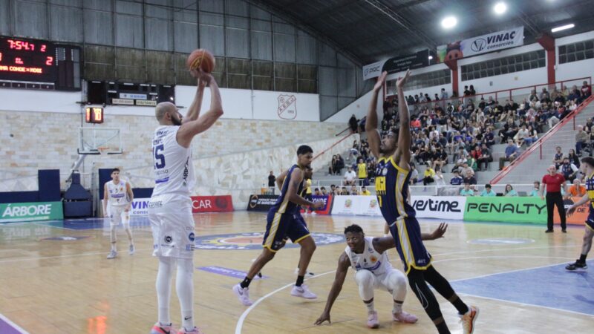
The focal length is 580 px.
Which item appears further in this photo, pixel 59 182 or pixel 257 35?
pixel 257 35

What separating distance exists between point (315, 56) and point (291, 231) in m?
33.0

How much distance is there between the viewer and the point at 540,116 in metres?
27.3

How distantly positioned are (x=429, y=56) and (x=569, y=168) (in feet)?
52.7

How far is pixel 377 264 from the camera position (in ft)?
21.9

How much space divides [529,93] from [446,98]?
526 cm

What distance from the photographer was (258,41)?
3812cm

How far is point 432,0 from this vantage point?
3130cm

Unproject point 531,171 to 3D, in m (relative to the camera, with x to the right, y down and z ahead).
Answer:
(9.63, 0.20, 23.80)

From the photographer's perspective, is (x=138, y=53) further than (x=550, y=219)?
Yes

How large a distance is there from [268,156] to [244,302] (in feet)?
93.2

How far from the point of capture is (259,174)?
35.6m

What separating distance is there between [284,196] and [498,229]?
1132 cm

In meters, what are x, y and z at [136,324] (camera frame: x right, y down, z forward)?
(-1.87, 1.83, 6.72)

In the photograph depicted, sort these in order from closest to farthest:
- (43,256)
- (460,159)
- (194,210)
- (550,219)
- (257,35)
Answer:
(43,256)
(550,219)
(460,159)
(194,210)
(257,35)

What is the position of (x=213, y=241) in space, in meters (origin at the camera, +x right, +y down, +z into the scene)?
(-2.33, 2.08, 16.14)

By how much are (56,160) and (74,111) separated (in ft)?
9.26

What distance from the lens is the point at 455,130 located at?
1196 inches

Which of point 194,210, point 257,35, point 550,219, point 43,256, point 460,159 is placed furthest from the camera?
point 257,35

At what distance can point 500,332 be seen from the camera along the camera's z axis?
6.09 metres

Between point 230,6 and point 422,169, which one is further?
point 230,6

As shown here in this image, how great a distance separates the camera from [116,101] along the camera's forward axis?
32406 millimetres

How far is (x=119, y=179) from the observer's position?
45.9ft
